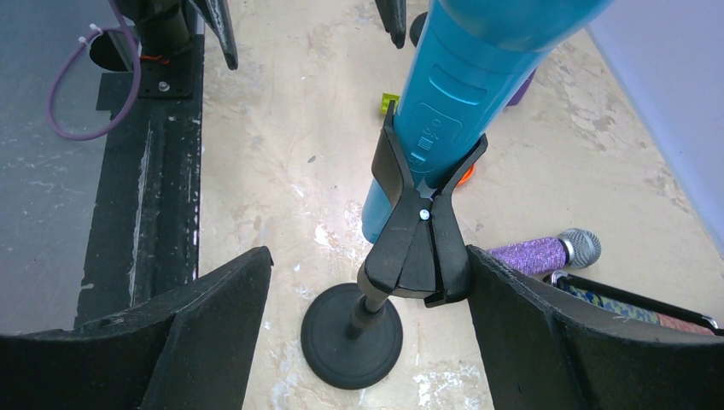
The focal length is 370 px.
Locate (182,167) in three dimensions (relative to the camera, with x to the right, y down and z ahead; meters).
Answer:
(-0.233, -0.053, 0.460)

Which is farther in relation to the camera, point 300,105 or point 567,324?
point 300,105

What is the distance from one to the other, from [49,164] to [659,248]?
79.6 centimetres

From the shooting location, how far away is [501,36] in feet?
0.29

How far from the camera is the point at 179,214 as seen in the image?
0.43 meters

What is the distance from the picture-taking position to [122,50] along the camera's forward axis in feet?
1.72

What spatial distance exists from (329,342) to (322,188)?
0.19 metres

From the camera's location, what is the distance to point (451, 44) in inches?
3.94

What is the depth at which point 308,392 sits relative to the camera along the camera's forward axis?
37.3 centimetres

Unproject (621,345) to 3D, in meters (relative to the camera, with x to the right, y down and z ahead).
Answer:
(0.042, 0.022, 0.060)

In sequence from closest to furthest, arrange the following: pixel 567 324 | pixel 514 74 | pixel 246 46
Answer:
pixel 567 324
pixel 514 74
pixel 246 46

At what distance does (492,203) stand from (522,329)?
0.43 m

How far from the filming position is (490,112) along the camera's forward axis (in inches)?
4.74

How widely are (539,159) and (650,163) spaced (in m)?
0.20

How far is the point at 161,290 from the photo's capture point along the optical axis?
0.39 meters

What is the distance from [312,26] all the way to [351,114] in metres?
0.19

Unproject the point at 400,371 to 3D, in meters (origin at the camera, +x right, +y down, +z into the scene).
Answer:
(0.034, 0.172, 0.394)

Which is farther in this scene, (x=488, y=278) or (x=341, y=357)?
(x=341, y=357)

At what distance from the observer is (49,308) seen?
365mm

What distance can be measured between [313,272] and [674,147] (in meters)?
0.61

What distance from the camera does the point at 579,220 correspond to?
51.5 cm

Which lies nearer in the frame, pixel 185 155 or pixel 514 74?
pixel 514 74

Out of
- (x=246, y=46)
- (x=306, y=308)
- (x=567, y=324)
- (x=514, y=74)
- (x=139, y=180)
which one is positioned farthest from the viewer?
(x=246, y=46)
